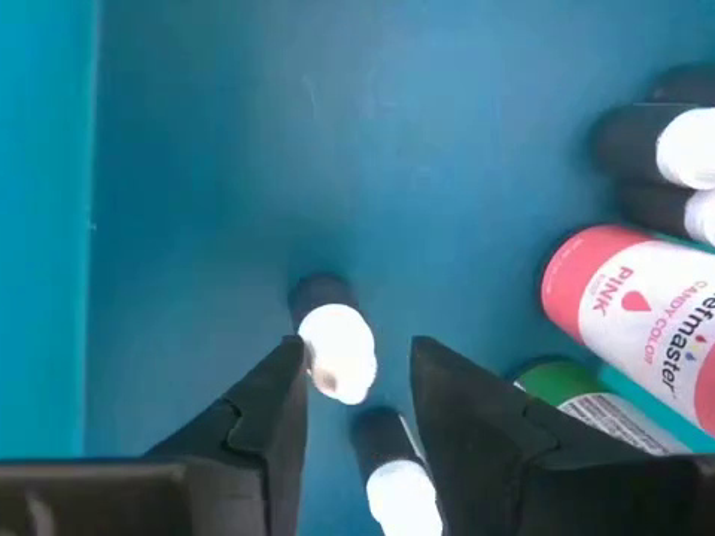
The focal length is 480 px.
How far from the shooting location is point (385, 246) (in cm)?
14.2

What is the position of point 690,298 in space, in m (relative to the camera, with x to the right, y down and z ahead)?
(0.069, 0.006, 0.107)

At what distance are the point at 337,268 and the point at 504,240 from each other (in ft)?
0.166

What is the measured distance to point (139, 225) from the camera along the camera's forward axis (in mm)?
127

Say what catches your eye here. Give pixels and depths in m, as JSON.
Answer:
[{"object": "pink-labelled bottle", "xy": [669, 320], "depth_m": 0.109}]

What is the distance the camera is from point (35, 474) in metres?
0.033

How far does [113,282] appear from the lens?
0.131m

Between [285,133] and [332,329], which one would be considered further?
[285,133]

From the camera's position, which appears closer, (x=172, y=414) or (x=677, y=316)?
(x=677, y=316)

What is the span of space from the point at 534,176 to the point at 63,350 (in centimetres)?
14.6

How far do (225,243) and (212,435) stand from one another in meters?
0.080

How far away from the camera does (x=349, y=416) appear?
0.157 m

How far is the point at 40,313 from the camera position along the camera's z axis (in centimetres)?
12.7

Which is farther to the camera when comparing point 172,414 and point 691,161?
point 172,414

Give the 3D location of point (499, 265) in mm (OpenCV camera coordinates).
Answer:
(43, -1, 151)

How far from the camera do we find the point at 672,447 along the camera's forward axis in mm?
122

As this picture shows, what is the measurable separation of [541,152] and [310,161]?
0.217 ft

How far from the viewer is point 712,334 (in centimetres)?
10.0
